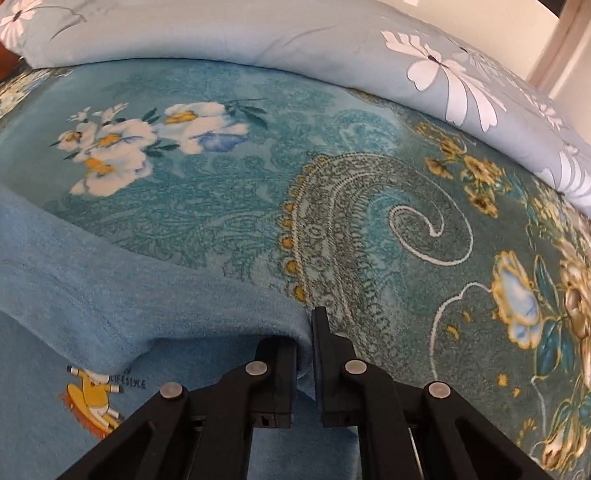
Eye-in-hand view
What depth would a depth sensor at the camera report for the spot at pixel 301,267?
roughly 153 millimeters
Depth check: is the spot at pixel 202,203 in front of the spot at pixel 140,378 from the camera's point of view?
nope
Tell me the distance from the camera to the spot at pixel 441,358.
roughly 131 millimeters
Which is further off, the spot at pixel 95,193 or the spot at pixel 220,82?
the spot at pixel 220,82
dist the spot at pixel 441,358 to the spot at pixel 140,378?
roughly 165 millimeters
